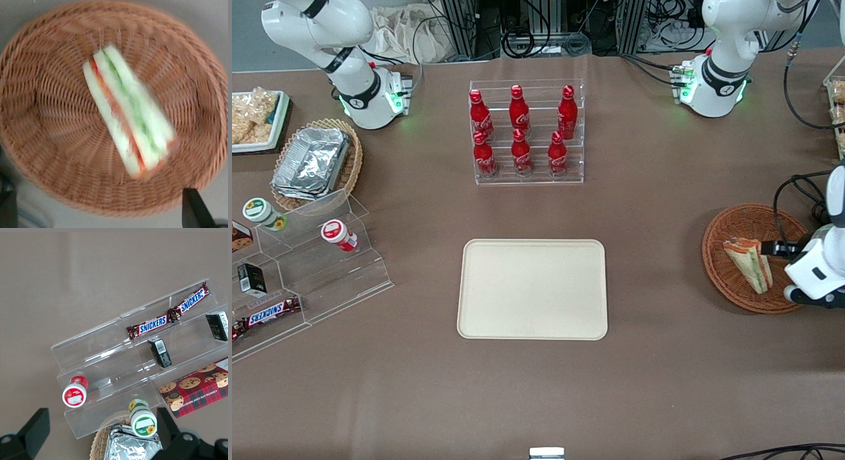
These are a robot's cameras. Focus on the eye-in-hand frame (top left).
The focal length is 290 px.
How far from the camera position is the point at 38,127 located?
399 millimetres

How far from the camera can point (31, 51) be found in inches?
13.31

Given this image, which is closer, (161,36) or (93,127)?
(161,36)

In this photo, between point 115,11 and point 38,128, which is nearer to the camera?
point 115,11

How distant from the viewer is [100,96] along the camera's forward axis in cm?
29.2

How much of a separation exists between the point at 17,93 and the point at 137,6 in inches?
7.23

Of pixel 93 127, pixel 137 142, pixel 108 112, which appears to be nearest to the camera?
pixel 137 142

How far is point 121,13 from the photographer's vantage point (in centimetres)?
28.5

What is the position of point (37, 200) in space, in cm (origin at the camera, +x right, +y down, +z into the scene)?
(-12.5, 14.2, 49.5)

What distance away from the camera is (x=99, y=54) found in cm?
30.4

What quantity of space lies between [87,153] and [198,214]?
0.966 feet

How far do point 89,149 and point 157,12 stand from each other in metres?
0.214

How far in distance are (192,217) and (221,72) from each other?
0.205 m

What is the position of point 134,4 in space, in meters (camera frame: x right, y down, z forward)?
(0.021, -0.111, 0.284)

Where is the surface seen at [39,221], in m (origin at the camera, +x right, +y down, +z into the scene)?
(-0.127, 0.185, 0.518)

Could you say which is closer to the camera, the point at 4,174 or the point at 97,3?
the point at 97,3

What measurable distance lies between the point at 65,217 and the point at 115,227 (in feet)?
0.285

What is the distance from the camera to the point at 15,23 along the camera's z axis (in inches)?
14.30

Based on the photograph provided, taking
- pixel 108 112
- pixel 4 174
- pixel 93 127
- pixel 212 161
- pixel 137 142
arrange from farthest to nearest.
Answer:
pixel 4 174, pixel 93 127, pixel 212 161, pixel 108 112, pixel 137 142

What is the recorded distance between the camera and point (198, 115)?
0.352 m

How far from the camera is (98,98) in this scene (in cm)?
29.4

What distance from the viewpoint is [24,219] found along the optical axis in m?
0.519

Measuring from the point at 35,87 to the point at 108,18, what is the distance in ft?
0.450
